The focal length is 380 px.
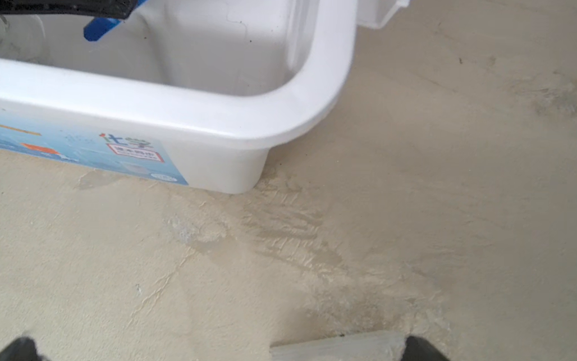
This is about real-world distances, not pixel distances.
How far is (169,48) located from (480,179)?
0.259m

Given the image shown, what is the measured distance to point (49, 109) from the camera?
10.8cm

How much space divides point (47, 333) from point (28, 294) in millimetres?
29

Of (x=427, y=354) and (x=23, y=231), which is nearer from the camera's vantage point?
(x=427, y=354)

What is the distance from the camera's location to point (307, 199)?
0.286 m

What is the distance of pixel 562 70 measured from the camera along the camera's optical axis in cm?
33.8

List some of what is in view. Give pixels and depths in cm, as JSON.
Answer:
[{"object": "white plastic bin", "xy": [95, 91], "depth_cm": 10.9}]

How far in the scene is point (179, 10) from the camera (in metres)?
0.317

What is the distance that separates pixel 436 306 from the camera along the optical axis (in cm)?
27.7

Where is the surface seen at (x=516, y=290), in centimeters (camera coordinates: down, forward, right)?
(6.5, 28.6, 14.4)

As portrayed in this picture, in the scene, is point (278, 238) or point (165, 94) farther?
point (278, 238)

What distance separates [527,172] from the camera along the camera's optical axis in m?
0.310

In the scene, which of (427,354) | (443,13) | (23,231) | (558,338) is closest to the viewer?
(427,354)

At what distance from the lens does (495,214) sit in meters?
0.299

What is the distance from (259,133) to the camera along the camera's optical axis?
0.110 meters

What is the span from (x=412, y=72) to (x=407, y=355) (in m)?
0.261

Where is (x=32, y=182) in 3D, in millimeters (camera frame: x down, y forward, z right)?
(2, 265, -198)

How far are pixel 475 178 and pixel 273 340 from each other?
7.10 inches
